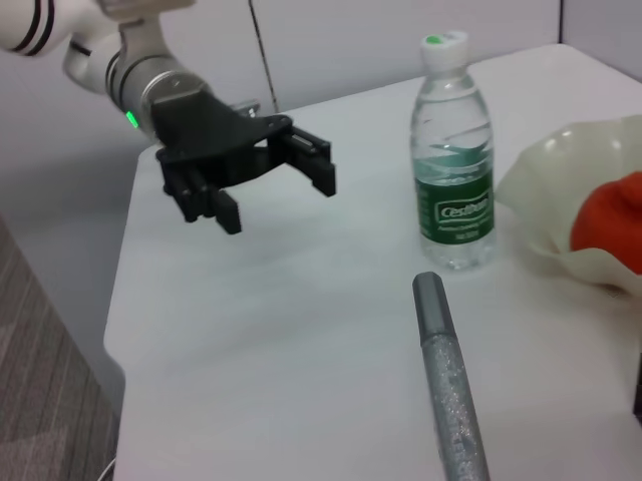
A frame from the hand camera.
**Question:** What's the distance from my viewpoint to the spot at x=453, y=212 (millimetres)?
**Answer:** 453 mm

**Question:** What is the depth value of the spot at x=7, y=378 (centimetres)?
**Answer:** 164.2 cm

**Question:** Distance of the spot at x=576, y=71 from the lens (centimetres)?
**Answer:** 76.8 cm

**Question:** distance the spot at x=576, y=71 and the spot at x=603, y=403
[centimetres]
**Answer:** 53.1 cm

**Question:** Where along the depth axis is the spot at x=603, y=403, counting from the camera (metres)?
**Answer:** 0.362 m

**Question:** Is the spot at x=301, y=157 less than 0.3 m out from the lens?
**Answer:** no

